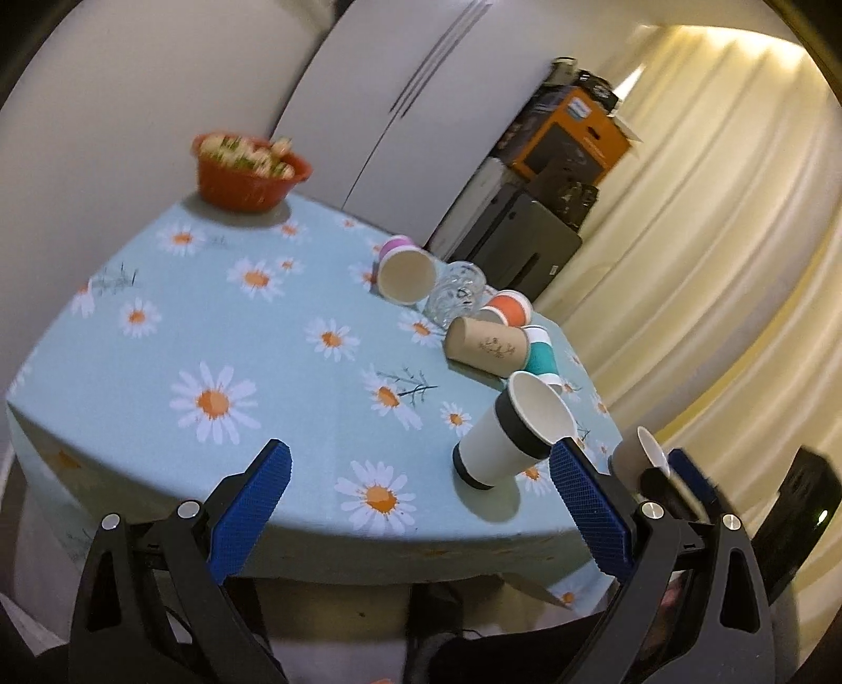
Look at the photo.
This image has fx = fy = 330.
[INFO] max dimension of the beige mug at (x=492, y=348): 4.0 in
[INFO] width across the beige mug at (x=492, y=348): 2.2 in
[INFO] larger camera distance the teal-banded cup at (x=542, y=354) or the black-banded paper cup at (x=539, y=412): the teal-banded cup
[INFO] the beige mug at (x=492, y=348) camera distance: 14.4 in
